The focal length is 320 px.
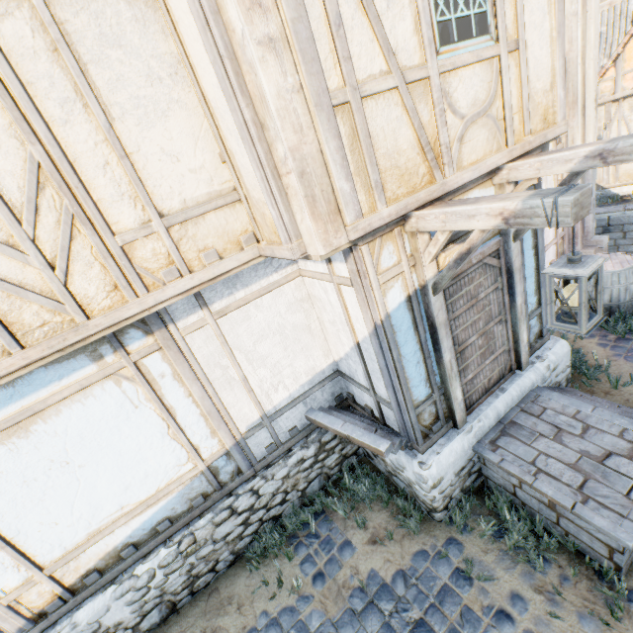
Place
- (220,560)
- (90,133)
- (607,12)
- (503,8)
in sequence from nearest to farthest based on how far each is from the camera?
(90,133)
(503,8)
(220,560)
(607,12)

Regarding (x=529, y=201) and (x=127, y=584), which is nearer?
(x=529, y=201)

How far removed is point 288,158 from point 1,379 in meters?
3.05

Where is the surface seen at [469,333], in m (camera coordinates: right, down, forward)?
(1.96, 0.22, 4.05)

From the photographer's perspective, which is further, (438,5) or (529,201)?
(438,5)

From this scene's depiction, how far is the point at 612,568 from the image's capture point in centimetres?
322

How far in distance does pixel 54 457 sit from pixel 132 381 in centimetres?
110

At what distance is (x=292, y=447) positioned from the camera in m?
4.98

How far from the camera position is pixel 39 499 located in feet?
11.5

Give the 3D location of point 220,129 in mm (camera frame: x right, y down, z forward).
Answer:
(-870, -1691, 2855)

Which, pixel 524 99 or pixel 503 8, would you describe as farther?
pixel 524 99

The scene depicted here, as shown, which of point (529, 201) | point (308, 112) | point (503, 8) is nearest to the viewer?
point (529, 201)

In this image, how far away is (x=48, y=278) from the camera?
2660 millimetres

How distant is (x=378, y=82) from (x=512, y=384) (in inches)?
168

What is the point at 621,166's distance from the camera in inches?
446

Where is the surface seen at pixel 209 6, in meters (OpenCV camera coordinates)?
(-0.71, -2.05, 2.09)

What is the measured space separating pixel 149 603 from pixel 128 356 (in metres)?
3.39

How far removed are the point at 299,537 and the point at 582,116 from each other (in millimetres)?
9142

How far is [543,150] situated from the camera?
423 centimetres

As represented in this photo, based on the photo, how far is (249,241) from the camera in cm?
341

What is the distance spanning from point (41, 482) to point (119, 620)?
2181 millimetres

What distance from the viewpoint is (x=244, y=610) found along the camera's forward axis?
414 cm

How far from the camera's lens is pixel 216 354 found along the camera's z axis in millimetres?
4137
